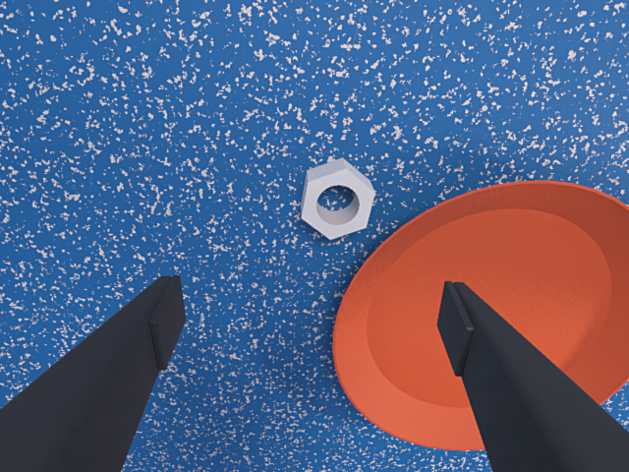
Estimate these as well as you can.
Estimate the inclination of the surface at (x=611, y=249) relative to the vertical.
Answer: 54 deg.
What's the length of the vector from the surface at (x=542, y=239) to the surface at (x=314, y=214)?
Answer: 125 mm.
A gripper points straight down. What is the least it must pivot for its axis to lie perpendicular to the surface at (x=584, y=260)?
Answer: 0 deg.
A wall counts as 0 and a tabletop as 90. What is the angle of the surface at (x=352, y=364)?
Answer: 52 deg.
